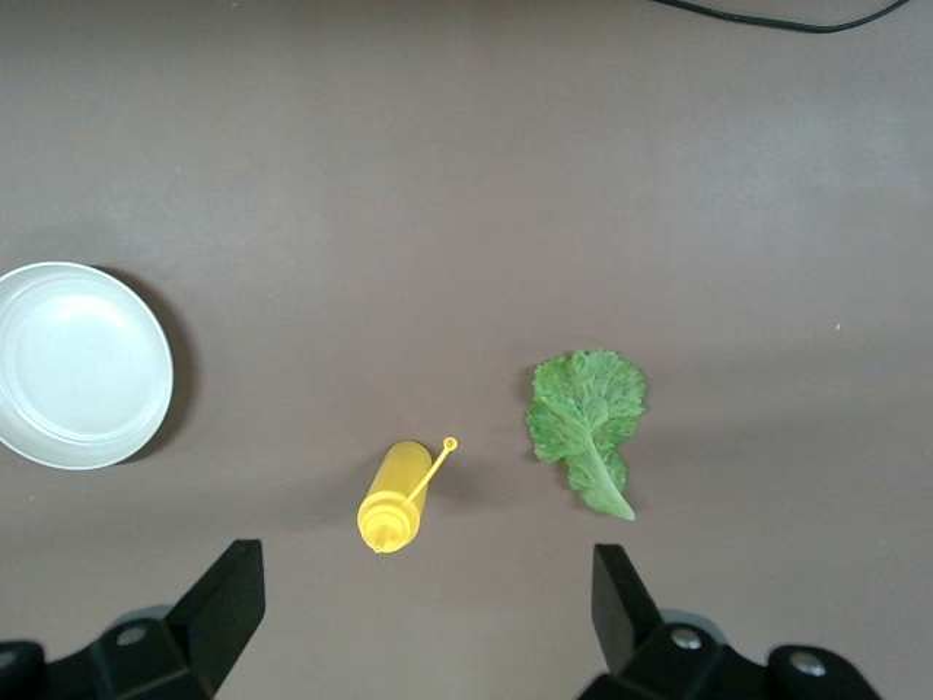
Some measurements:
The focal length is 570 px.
1. Would the tool's pointing direction hit within 4 centimetres of the yellow squeeze bottle? (Y/N)
N.
2. left or right for the green lettuce leaf
Right.
3. If the gripper moves 20 centimetres in the direction it points, is it still short of the yellow squeeze bottle, or not? (Y/N)
Y.
4. Tool tip moves 15 centimetres along its heading. Still short of the green lettuce leaf afterwards? (Y/N)
Y.
